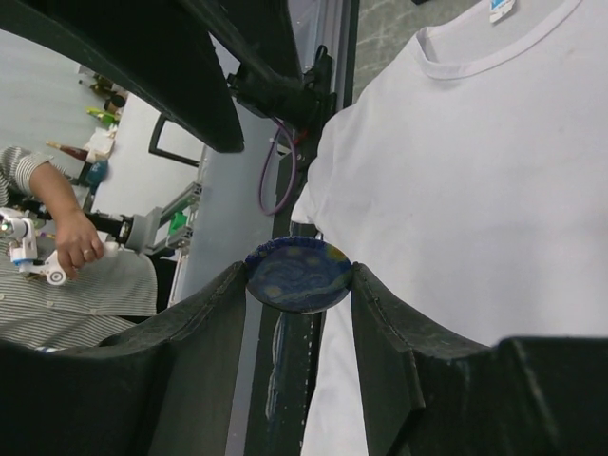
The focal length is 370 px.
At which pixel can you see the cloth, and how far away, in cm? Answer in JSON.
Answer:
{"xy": [475, 190], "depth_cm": 32.2}

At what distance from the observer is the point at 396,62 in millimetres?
450

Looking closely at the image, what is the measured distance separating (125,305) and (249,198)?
0.53 meters

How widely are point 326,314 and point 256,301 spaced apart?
0.17 m

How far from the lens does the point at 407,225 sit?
0.37 metres

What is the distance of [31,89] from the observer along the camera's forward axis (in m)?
2.14

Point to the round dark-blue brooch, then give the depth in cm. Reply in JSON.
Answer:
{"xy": [297, 275], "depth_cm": 14.2}

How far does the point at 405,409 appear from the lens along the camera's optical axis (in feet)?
0.20

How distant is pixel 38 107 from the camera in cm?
214.3

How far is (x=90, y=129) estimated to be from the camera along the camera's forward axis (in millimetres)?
2284

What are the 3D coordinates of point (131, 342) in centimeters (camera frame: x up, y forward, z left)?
(-2.3, 7.3, 3.5)

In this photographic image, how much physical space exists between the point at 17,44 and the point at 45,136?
0.55 m

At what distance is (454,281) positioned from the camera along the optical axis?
31.2 centimetres

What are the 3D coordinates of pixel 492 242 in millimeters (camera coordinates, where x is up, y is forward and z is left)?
(-13, 296, -144)

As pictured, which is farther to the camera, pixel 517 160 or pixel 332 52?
pixel 332 52

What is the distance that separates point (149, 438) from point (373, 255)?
34.2 cm

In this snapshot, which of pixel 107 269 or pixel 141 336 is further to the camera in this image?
pixel 107 269

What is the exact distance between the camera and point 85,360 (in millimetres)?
44

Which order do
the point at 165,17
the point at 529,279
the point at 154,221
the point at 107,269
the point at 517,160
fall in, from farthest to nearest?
the point at 154,221 → the point at 107,269 → the point at 517,160 → the point at 529,279 → the point at 165,17
